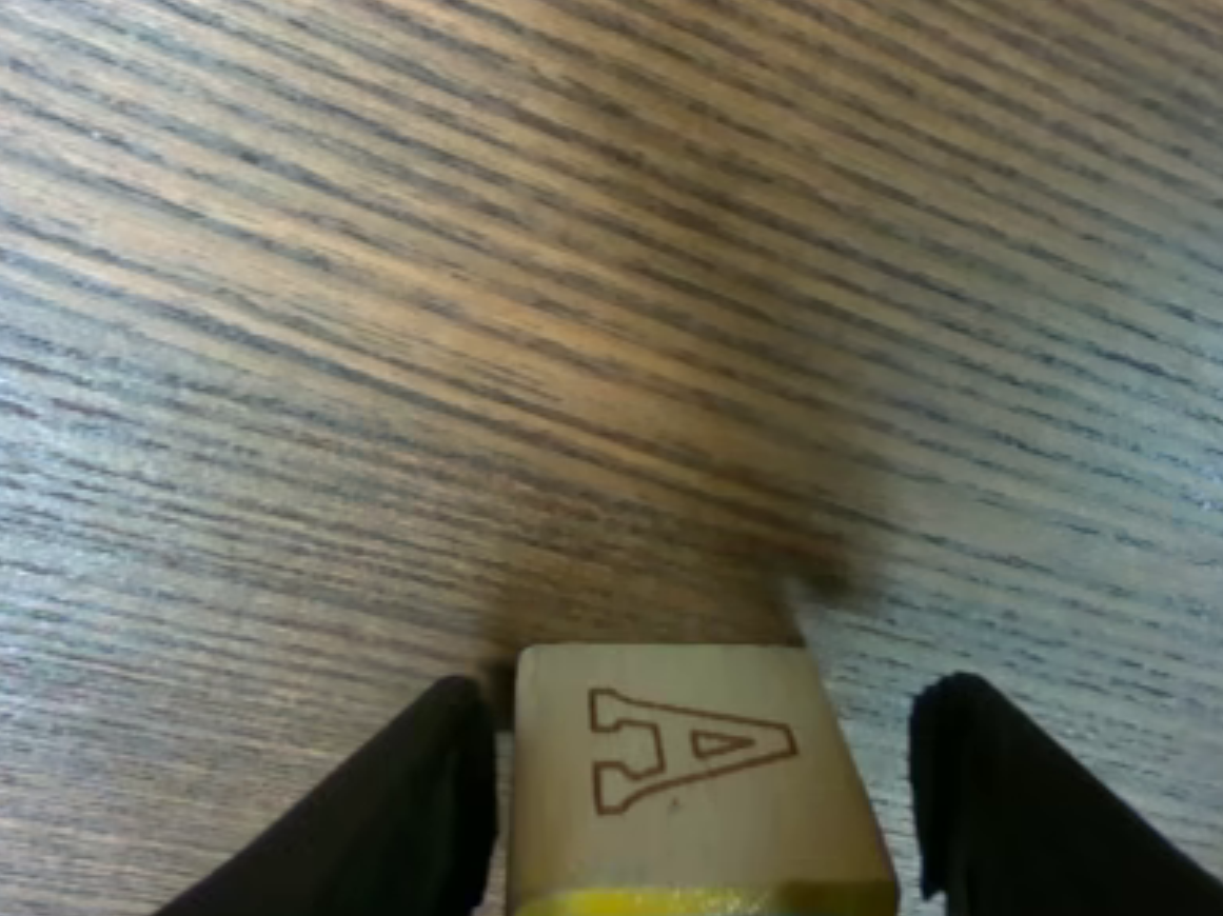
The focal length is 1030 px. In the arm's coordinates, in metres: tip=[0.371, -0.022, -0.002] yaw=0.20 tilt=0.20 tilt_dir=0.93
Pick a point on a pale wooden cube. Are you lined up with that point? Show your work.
Pale wooden cube: at (693, 807)
Going straight down, the gripper lands at: (709, 728)
Gap right in the image ~ -0.003 m
Gap up in the image ~ 0.004 m
Image right, in the arm's axes = (cos(yaw), sin(yaw)) = (cos(0.20), sin(0.20)) = (0.980, 0.199)
Image up, in the arm's axes = (-sin(yaw), cos(yaw)) = (-0.199, 0.980)
Move = gap right * image right + gap up * image up = -0.003 * (0.980, 0.199) + 0.004 * (-0.199, 0.980) = (-0.004, 0.003) m
Target = tip + move = (0.371, -0.022) + (-0.004, 0.003) = (0.367, -0.019) m
Distance to move = sqrt((-0.004)**2 + 0.003**2) = 0.005 m
Lined up (within 0.02 m)? 0.005 < 0.02, so yes
